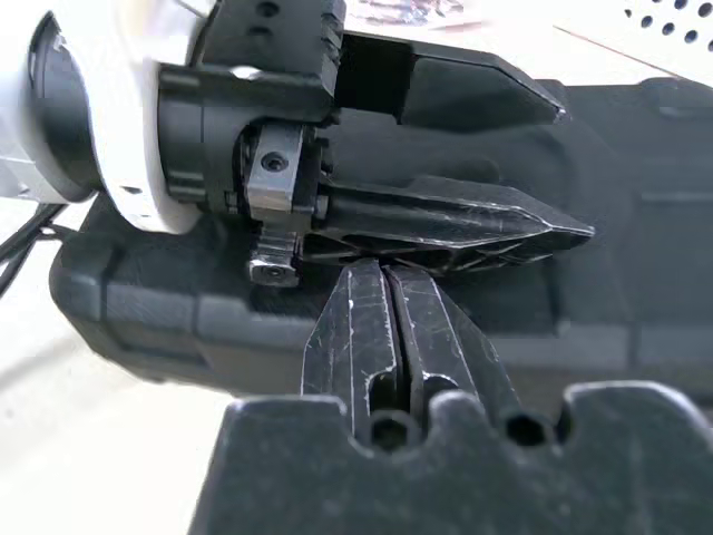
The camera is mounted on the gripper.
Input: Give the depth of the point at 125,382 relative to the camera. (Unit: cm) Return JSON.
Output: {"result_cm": 18.1}
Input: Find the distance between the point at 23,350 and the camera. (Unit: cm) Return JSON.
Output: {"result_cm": 19.2}
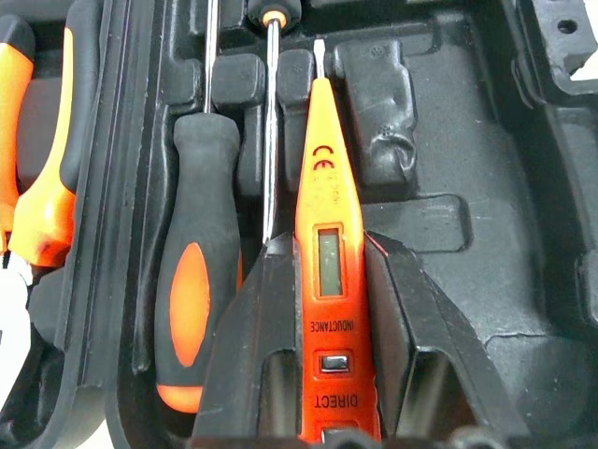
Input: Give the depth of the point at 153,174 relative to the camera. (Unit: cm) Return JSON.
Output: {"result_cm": 11.9}
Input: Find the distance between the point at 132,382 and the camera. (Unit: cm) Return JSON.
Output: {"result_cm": 10.2}
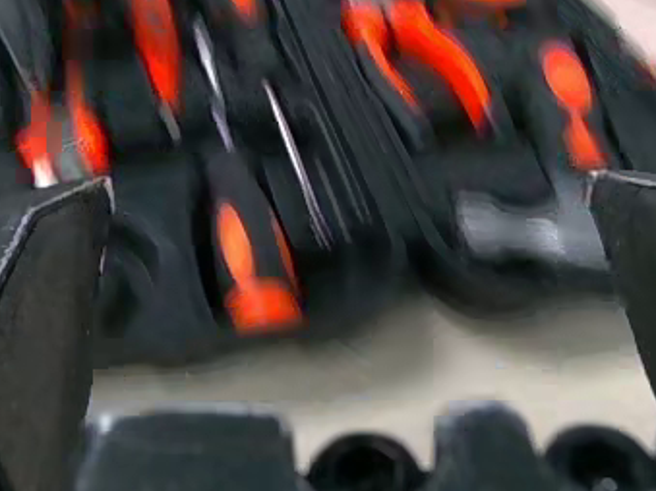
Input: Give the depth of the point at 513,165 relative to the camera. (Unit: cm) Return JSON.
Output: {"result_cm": 30.2}
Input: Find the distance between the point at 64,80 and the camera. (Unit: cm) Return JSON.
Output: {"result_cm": 30.7}
